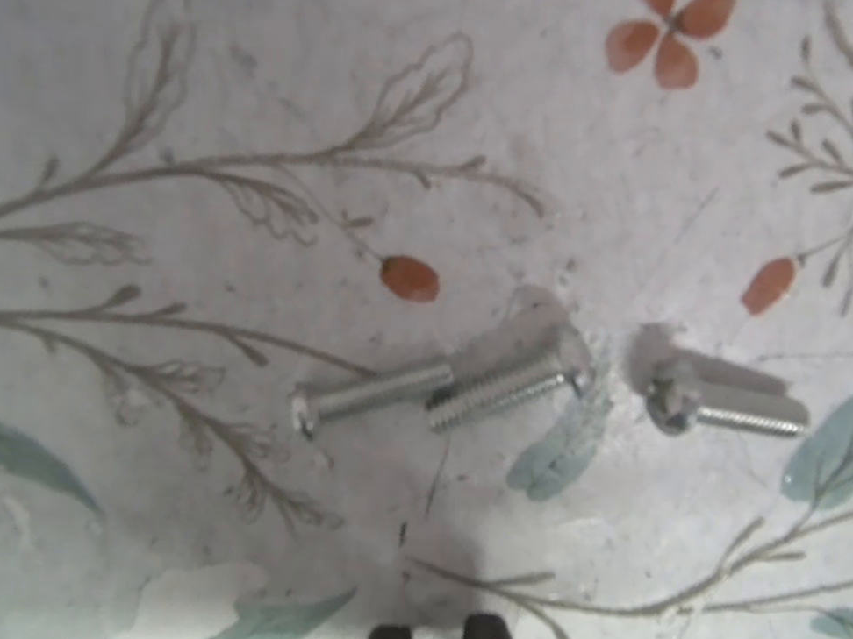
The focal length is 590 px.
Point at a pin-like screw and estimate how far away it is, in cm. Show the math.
Pixel: (684, 400)
Opposite edges: (646, 396), (790, 398)
Apparent size = √((790 − 646)² + (398 − 396)²) = 144 px
Actual size ≈ 2.2 cm
Distance from the camera = focal length × actual size ÷ apparent size = 590 × 2.2 ÷ 144 = 9.0 cm
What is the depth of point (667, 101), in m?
0.072
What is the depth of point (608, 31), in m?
0.069
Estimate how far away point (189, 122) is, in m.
0.070
